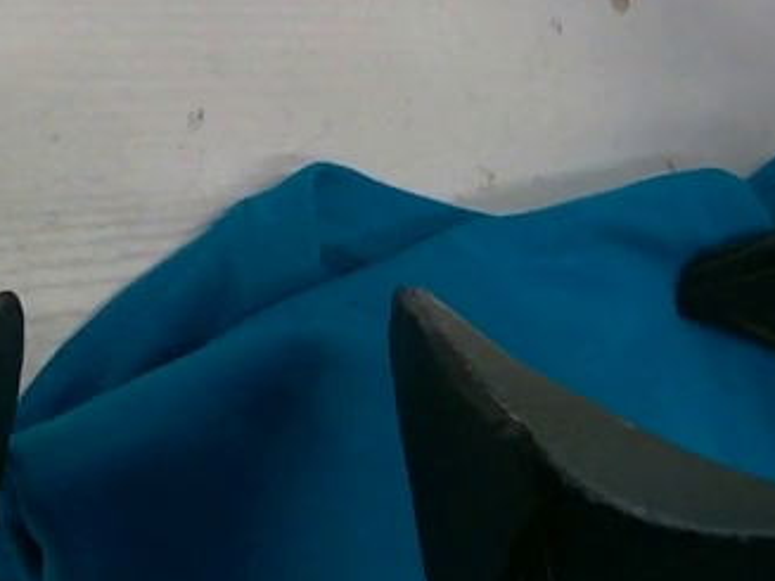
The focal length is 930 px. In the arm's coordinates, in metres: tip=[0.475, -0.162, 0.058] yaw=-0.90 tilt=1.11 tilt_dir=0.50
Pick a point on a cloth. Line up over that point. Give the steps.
Cloth: pixel (205, 546)
Where the gripper would land: (154, 323)
Gap right in the picture ≈ 0.006 m
Gap up in the picture ≈ -0.039 m
Picture right, in the arm's axes = (cos(yaw), sin(yaw)) = (cos(-0.90), sin(-0.90)) = (0.622, -0.783)
Picture up, in the arm's axes = (-sin(yaw), cos(yaw)) = (0.783, 0.622)
Move = gap right * picture right + gap up * picture up = 0.006 * (0.622, -0.783) + (-0.039) * (0.783, 0.622) = (-0.027, -0.029) m
Target = tip + move = (0.475, -0.162) + (-0.027, -0.029) = (0.448, -0.191) m
Distance to move = sqrt((-0.027)^2 + (-0.029)^2) = 0.040 m
Already lined up (within 0.02 m)? 0.040 >= 0.02, so no
